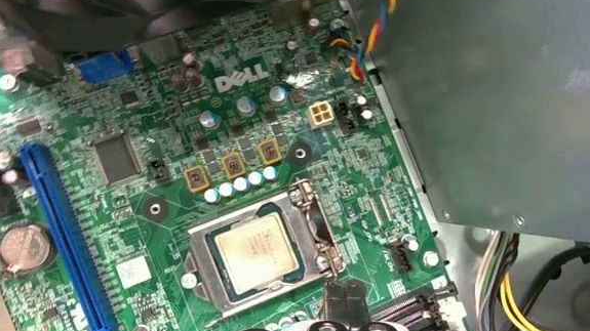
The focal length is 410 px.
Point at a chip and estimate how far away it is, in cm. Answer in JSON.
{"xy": [114, 151], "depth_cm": 19.3}
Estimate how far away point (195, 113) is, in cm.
20.1
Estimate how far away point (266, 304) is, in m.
0.201
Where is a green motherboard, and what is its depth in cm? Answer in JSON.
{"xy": [139, 160], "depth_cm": 19.5}
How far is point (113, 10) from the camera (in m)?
0.138
